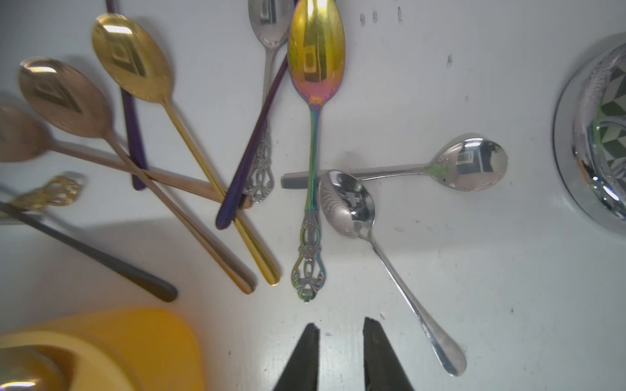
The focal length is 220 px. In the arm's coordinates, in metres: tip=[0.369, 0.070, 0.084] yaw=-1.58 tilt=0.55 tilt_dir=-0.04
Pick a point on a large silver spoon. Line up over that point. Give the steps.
Large silver spoon: pixel (270, 14)
Spot straight below the gripper: (329, 281)
Error right in the image ≈ -0.048 m
Error up in the image ≈ 0.195 m
Image right, in the arm's axes = (cos(yaw), sin(yaw)) = (cos(-1.58), sin(-1.58)) = (-0.009, -1.000)
Image up, in the arm's axes = (-sin(yaw), cos(yaw)) = (1.000, -0.009)
Move = error right × image right + error up × image up = -0.048 × (-0.009, -1.000) + 0.195 × (1.000, -0.009) = (0.195, 0.046) m
Goal = tip + move = (0.369, 0.070) + (0.195, 0.046) = (0.564, 0.116) m
Length of the move = √(0.195² + 0.046²) = 0.200 m
Lined up before moving (within 0.02 m)? 0.200 ≥ 0.02, so no
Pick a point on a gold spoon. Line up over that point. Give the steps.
Gold spoon: pixel (129, 53)
Spot straight below the gripper: (329, 281)
Error right in the image ≈ -0.145 m
Error up in the image ≈ 0.155 m
Image right, in the arm's axes = (cos(yaw), sin(yaw)) = (cos(-1.58), sin(-1.58)) = (-0.009, -1.000)
Image up, in the arm's axes = (-sin(yaw), cos(yaw)) = (1.000, -0.009)
Move = error right × image right + error up × image up = -0.145 × (-0.009, -1.000) + 0.155 × (1.000, -0.009) = (0.156, 0.144) m
Goal = tip + move = (0.369, 0.070) + (0.156, 0.144) = (0.525, 0.214) m
Length of the move = √(0.156² + 0.144²) = 0.212 m
Lined up before moving (within 0.02 m)? 0.212 ≥ 0.02, so no
